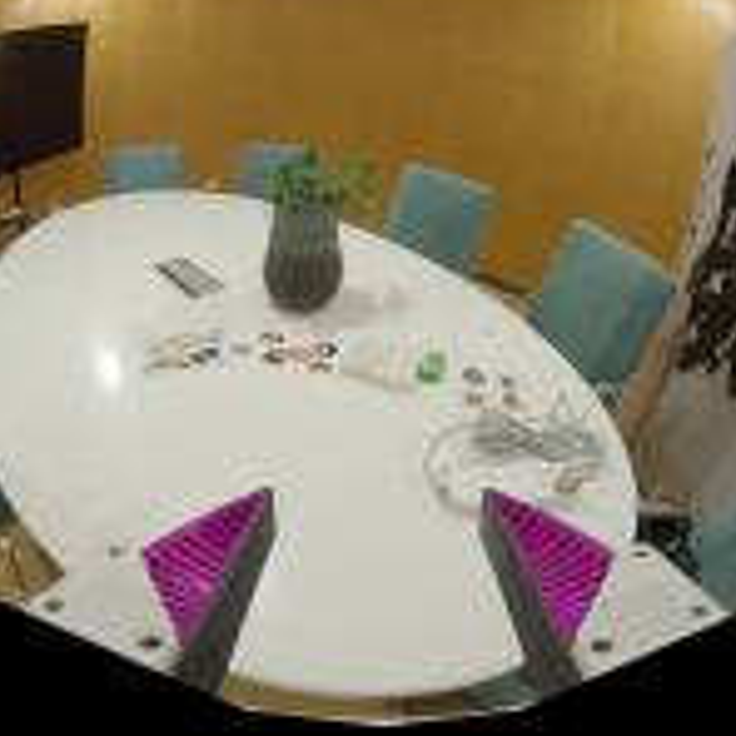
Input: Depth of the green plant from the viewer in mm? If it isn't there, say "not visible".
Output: It's roughly 883 mm from the lens.
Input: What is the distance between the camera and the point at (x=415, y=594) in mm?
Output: Roughly 525 mm.
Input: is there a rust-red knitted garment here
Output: No
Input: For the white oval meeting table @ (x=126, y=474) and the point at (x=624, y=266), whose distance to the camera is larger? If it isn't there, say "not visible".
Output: The point at (x=624, y=266), by depth.
